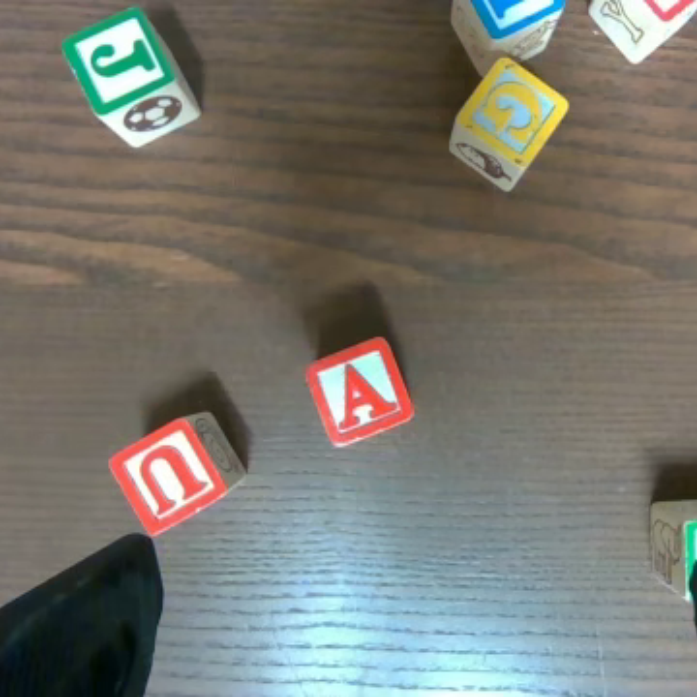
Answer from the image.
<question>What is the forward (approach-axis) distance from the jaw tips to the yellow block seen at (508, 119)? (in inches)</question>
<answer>6.4 in</answer>
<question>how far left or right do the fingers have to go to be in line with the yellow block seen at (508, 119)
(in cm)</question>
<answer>3.0 cm right</answer>
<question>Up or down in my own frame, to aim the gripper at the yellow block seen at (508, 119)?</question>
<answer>up</answer>
